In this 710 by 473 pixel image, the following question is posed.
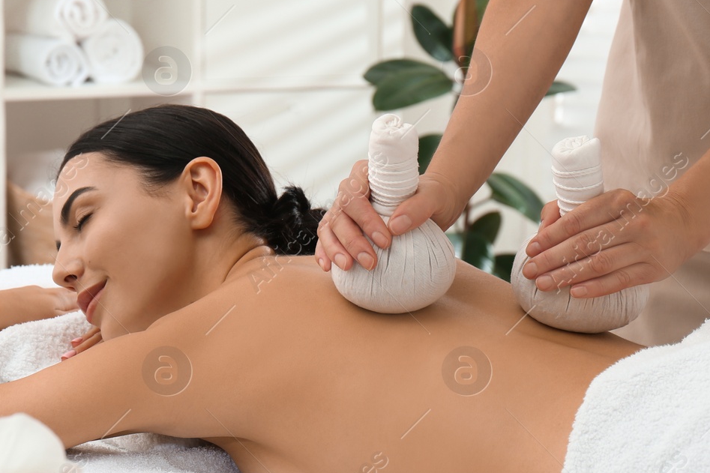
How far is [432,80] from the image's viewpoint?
2378mm

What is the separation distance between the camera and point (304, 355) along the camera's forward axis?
1.14 metres

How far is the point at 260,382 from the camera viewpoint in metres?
1.14

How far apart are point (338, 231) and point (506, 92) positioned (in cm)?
29

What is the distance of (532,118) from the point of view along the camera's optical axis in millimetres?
3101

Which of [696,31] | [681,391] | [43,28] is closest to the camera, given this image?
[681,391]

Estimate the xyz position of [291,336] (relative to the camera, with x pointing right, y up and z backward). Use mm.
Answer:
(-67, -105, -1144)

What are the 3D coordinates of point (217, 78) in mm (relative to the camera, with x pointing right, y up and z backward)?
(-333, 382, -2624)

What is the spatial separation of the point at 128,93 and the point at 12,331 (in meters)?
1.27

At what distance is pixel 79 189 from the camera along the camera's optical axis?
125 centimetres

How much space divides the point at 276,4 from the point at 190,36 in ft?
0.75

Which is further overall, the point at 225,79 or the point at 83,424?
the point at 225,79

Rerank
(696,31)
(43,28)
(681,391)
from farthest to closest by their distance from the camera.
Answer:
(43,28), (696,31), (681,391)

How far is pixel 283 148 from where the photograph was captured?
2.76 meters

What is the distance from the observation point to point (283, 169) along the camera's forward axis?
2.79 metres

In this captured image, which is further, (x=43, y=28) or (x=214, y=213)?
(x=43, y=28)

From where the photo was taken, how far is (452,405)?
3.55ft

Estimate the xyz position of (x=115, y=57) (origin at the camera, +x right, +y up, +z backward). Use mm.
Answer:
(-564, 421, -2547)

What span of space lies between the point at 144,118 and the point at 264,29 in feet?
4.52

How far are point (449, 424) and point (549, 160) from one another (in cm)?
215

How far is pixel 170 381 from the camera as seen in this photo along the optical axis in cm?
113

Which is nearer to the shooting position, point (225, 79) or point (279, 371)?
point (279, 371)

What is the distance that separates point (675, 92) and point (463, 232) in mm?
1265
